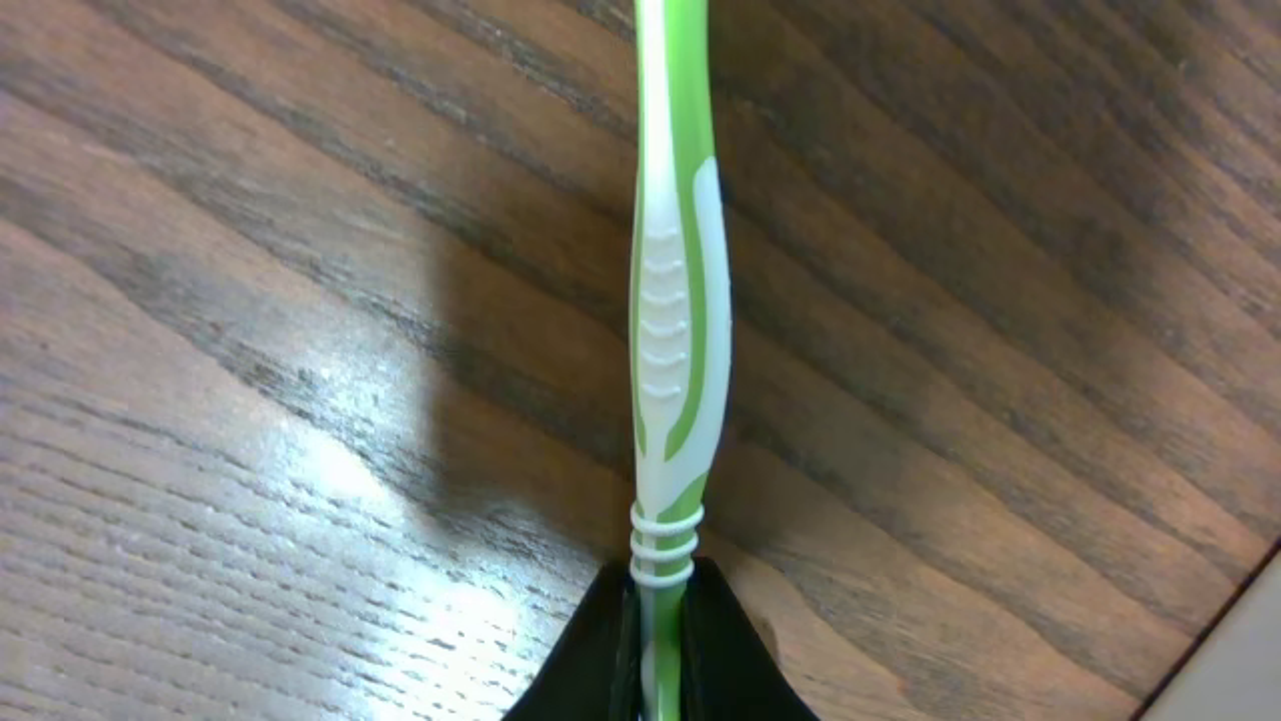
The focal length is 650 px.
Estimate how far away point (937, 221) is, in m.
0.090
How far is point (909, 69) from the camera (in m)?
0.084
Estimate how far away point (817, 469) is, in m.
0.099
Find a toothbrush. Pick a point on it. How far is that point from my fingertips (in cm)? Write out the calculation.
Where the fingertips would meet: at (636, 591), depth ≈ 9.5 cm
Toothbrush: at (677, 231), depth ≈ 8.1 cm
Ahead = object depth - fingertip depth = 8.1 - 9.5 = -1.4 cm
Right of the fingertips ≈ 0.5 cm
Down from the fingertips ≈ -5.0 cm
Distance = √(ahead² + right² + down²) = √((-1.4)² + 0.5² + (-5.0)²) = 5.2 cm
